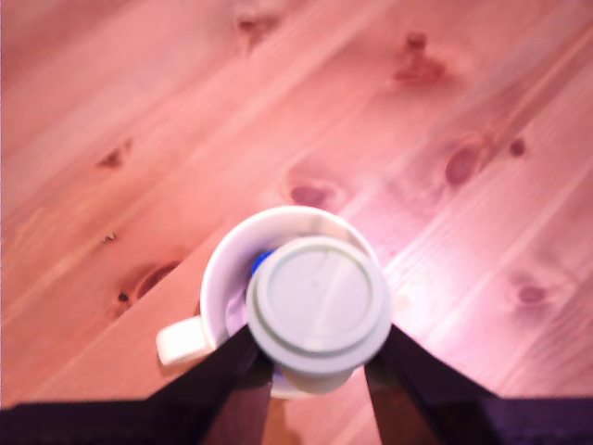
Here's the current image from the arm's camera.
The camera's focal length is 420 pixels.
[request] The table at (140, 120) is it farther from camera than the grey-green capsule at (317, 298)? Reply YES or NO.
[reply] YES
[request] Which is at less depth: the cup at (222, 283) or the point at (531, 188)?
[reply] The cup at (222, 283) is the nearer one.
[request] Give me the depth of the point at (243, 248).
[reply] The camera is 21cm from the point at (243, 248).
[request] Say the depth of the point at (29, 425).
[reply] Roughly 6cm from the viewpoint.
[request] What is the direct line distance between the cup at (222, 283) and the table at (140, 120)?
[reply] About 16cm.
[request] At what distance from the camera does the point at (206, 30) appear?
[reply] The point at (206, 30) sits about 32cm away.
